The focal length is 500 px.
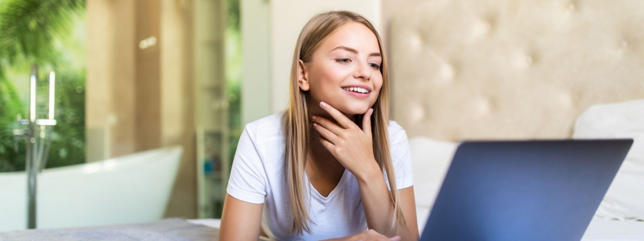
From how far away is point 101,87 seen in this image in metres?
2.19

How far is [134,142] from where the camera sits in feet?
7.54

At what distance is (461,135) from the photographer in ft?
6.40

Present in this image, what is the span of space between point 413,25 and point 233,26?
967 mm

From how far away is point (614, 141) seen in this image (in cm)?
69

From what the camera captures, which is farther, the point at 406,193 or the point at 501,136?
the point at 501,136

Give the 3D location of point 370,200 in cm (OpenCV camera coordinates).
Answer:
(9, 16, 96)

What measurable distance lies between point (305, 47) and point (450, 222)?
0.54 meters

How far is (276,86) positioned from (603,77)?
1.49 meters

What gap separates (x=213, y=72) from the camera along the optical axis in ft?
8.26

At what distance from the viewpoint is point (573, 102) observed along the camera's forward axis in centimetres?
164

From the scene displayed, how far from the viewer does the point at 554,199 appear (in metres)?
0.71

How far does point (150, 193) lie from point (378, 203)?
1638 mm

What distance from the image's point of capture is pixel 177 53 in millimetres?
2412

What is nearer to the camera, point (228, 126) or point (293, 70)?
point (293, 70)

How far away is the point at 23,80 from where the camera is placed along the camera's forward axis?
6.65 ft

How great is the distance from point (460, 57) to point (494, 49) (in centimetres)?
15

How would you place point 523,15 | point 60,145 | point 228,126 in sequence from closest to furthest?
point 523,15 < point 60,145 < point 228,126

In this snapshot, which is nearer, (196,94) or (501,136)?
(501,136)

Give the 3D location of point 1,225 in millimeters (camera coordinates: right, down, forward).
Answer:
(-1277, 419, 1983)

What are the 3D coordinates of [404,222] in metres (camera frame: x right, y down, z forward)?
(0.16, 0.20, 0.98)

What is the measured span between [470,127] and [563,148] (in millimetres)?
1296

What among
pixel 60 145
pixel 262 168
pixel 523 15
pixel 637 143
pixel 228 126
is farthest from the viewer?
pixel 228 126
